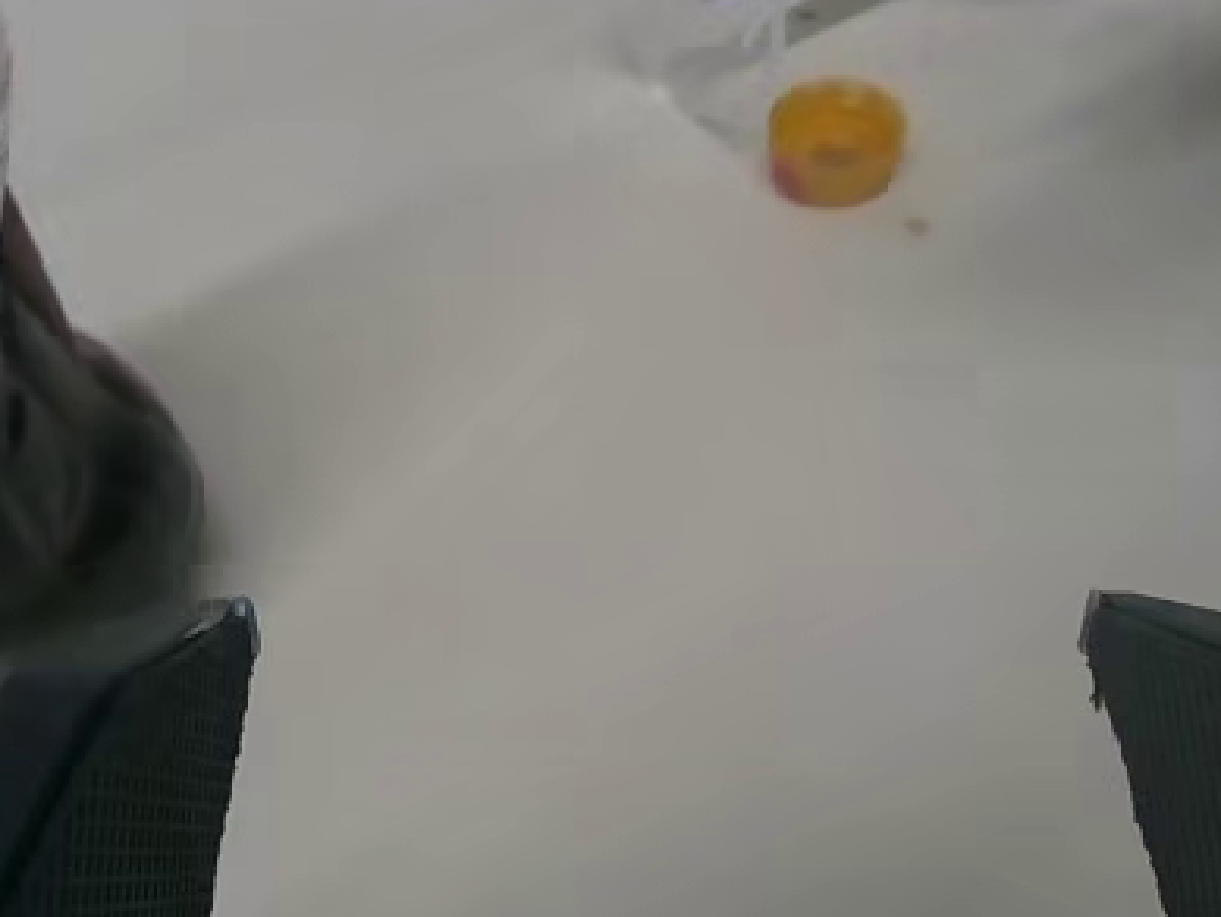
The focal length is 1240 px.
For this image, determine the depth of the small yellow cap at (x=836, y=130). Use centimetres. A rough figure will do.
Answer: Approximately 26 centimetres.
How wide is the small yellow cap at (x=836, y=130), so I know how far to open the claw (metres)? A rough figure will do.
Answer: I'd say 0.03 metres.
